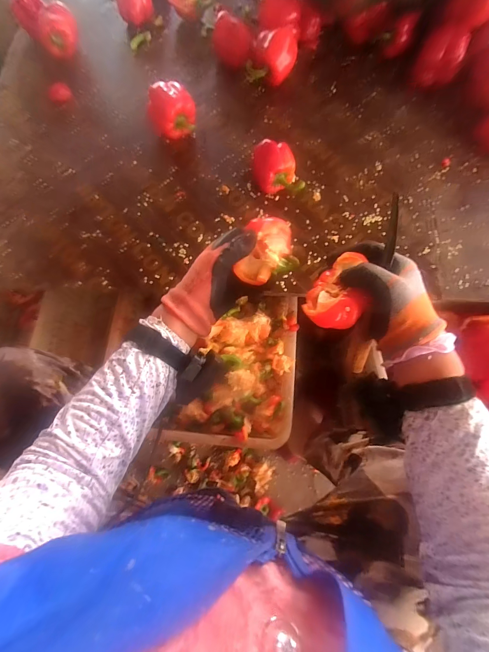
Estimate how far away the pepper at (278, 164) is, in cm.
54.4
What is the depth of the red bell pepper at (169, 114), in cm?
59.0
